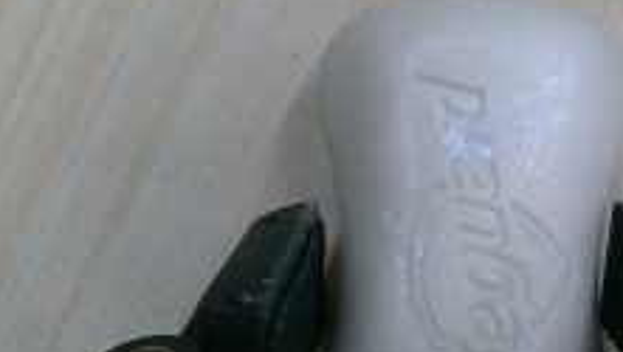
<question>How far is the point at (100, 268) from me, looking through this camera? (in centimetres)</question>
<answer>12 centimeters</answer>
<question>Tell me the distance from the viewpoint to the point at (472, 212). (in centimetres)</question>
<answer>7 centimeters</answer>
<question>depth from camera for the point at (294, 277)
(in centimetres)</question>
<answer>8 centimeters</answer>
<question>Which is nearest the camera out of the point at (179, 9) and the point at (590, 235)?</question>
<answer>The point at (590, 235)</answer>
